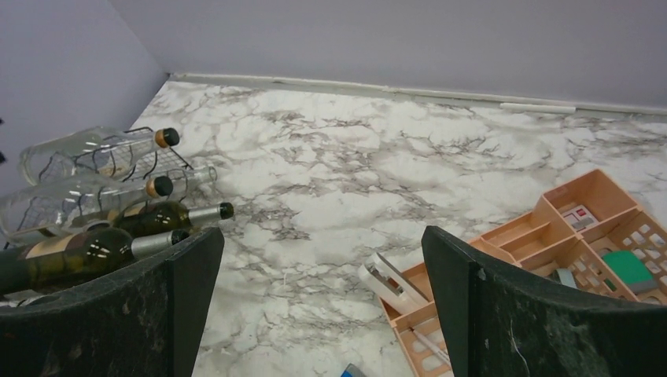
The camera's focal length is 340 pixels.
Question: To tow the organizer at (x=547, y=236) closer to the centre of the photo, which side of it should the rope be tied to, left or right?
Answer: left

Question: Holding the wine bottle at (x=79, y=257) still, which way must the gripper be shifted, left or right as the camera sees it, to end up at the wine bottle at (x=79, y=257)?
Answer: left

